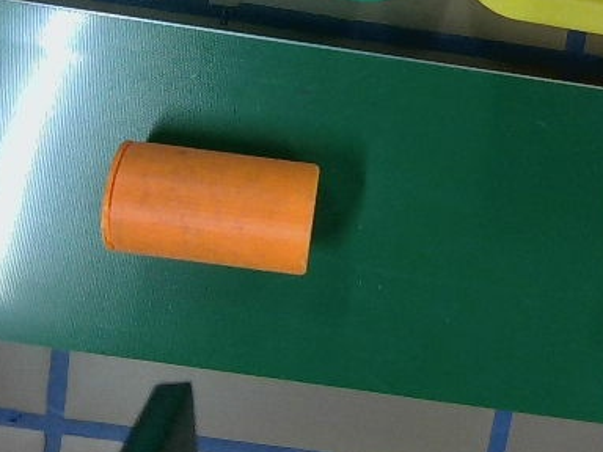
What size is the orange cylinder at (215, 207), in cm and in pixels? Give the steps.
Actual span ≈ 8.1 cm
Edges: (104, 193), (311, 220)
Span in pixels = √((311 - 104)² + (220 - 193)²) = 209 px
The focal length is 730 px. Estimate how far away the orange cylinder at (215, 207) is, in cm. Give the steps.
Distance = focal length · actual span / span in pixels = 730 · 8.1 / 209 = 28.3 cm
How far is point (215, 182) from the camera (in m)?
0.287
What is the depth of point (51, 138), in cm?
31.2
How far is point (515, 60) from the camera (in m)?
0.376
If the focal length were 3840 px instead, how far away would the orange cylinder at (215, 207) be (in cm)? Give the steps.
Distance = focal length · actual span / span in pixels = 3840 · 8.1 / 209 = 148.8 cm
